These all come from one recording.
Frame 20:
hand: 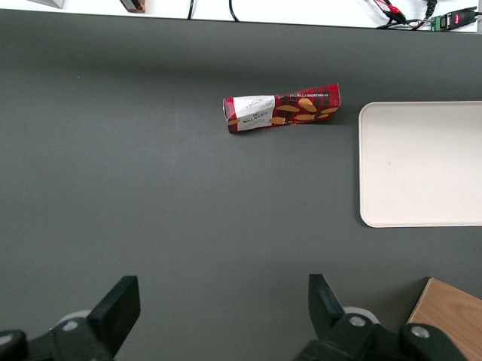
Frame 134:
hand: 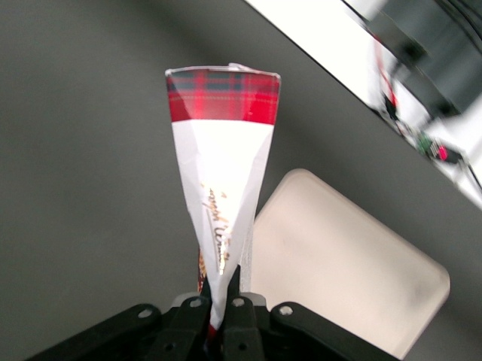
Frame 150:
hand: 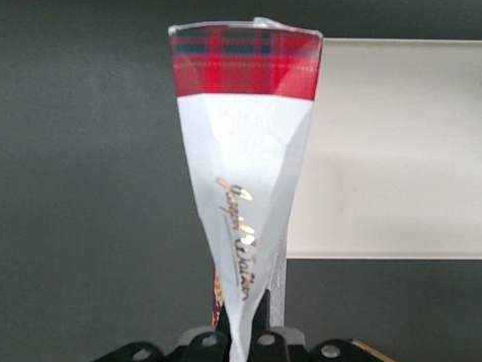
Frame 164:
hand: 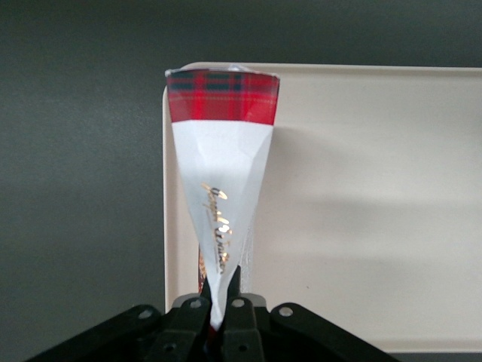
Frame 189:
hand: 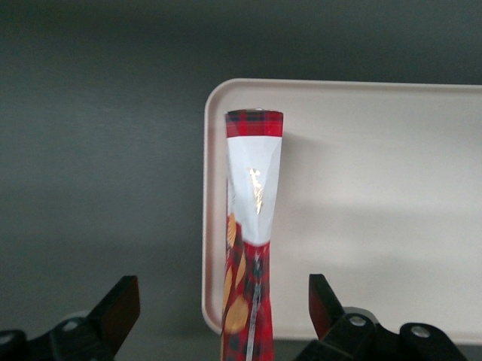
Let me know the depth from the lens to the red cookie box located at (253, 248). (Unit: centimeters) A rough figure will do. 20 centimeters.
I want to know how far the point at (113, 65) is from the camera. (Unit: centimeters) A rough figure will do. 30 centimeters.
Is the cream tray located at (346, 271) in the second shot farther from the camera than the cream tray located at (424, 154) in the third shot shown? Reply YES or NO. YES.
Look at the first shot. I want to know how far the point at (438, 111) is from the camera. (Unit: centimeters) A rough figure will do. 62 centimeters.
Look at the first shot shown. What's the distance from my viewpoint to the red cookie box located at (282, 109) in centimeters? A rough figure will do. 55 centimeters.
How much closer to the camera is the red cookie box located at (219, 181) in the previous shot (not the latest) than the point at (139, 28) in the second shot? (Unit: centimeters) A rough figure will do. 39 centimeters.
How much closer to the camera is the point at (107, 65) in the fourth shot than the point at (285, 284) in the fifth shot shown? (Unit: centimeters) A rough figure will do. 5 centimeters.
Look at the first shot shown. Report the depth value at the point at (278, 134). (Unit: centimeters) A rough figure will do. 63 centimeters.
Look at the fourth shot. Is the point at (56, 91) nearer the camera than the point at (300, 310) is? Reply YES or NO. NO.
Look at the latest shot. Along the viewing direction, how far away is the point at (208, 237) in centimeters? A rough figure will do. 31 centimeters.
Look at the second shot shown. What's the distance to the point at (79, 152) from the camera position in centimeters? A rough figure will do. 51 centimeters.
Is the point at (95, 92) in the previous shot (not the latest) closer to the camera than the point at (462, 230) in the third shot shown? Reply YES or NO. YES.
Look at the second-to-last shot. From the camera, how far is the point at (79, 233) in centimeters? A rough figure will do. 27 centimeters.
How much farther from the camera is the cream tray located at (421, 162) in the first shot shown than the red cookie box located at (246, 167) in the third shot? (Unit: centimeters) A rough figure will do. 50 centimeters.
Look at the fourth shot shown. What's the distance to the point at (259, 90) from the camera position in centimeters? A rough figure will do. 12 centimeters.
